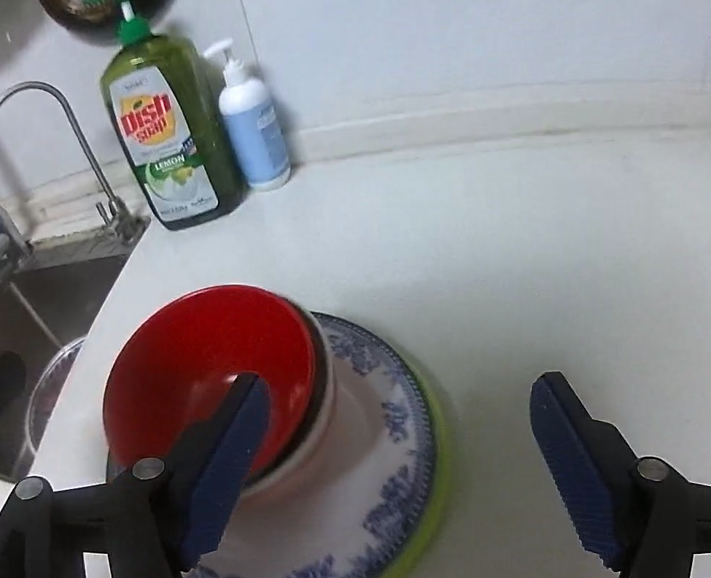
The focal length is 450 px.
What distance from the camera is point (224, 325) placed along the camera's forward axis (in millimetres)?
253

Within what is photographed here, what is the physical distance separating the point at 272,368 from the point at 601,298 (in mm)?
244

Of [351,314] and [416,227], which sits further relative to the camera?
[416,227]

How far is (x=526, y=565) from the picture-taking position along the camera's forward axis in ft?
0.645

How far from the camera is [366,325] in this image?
0.342m

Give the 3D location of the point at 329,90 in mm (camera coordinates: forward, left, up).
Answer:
(495, 35, 232)

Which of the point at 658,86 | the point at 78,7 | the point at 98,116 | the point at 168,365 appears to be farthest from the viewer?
the point at 98,116

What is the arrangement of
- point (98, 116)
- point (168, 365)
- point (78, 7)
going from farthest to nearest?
point (98, 116) → point (78, 7) → point (168, 365)

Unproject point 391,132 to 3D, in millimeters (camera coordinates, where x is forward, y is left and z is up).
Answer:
(514, -42, 186)

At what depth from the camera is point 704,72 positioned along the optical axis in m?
0.407

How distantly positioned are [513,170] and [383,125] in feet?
0.539

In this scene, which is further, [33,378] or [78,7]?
[33,378]

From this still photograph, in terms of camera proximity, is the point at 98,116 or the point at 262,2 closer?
the point at 262,2

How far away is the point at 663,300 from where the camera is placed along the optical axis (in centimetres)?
29.0

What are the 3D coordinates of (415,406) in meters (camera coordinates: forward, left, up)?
(0.259, -0.034, -0.069)

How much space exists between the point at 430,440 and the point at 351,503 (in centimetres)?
5.7

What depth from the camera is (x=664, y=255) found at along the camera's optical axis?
320mm

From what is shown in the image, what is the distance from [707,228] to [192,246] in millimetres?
533

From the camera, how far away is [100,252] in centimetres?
55.0

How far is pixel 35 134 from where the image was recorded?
21.33 inches

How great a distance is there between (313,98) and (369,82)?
7.1 centimetres

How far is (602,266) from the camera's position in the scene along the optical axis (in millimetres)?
331

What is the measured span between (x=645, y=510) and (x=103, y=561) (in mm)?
325
